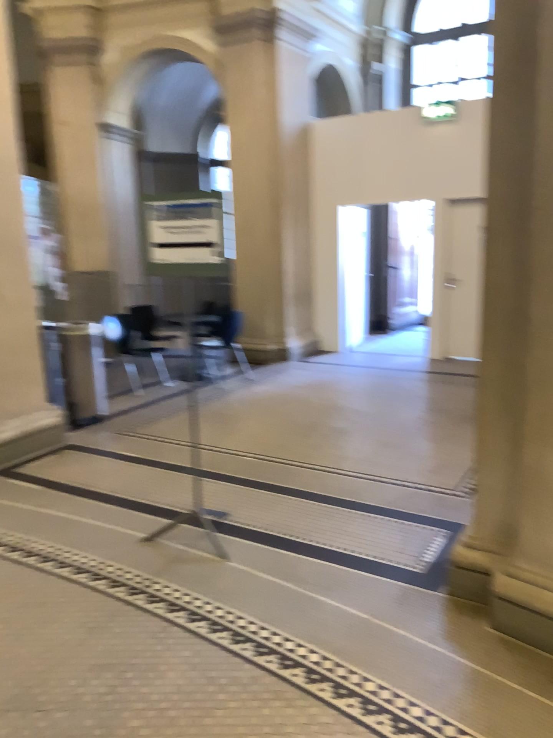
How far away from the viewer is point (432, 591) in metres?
2.76

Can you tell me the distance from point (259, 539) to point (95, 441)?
217 cm

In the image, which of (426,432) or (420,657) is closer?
(420,657)

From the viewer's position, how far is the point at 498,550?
2.66 m

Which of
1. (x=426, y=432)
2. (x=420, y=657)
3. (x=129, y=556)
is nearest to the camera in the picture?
(x=420, y=657)

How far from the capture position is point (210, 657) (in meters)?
2.36

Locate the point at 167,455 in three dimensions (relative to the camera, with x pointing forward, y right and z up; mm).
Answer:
(4617, -810, -708)

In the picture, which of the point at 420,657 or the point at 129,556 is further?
the point at 129,556

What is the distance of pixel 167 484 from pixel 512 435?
234cm

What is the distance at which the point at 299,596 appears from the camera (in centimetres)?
274

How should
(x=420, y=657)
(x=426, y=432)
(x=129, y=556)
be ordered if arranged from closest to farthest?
(x=420, y=657)
(x=129, y=556)
(x=426, y=432)

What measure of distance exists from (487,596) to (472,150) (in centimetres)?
181

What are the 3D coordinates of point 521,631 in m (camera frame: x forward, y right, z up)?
(2.38, 0.95, -1.04)

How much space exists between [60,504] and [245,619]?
1.72 meters

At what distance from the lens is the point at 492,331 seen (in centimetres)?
251

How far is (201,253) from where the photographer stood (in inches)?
121

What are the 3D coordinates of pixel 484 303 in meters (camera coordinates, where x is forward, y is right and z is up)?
(2.50, 0.85, 0.24)

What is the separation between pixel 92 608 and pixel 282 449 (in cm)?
219

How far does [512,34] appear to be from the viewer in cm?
223

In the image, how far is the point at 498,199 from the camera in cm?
241

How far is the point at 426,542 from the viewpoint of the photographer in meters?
3.19

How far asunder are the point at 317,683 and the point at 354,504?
1.55 metres
